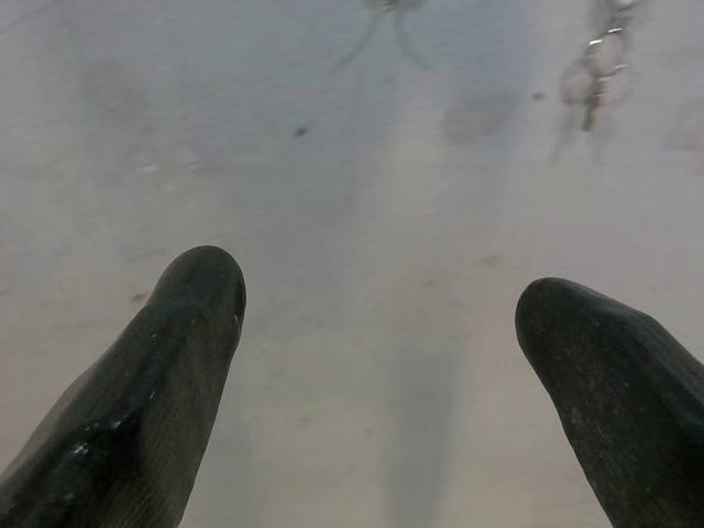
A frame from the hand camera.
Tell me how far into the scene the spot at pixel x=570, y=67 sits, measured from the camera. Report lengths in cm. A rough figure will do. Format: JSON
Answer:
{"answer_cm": 44}
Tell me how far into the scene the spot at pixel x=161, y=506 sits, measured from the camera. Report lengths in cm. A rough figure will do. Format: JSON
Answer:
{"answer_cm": 7}
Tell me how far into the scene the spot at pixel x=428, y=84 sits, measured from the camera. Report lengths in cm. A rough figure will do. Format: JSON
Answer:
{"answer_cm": 43}
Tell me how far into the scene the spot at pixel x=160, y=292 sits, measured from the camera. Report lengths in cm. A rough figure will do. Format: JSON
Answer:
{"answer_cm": 8}
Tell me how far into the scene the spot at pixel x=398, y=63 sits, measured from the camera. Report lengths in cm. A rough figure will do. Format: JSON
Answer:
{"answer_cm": 42}
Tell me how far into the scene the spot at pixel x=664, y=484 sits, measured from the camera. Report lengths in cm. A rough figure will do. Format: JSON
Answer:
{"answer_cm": 6}
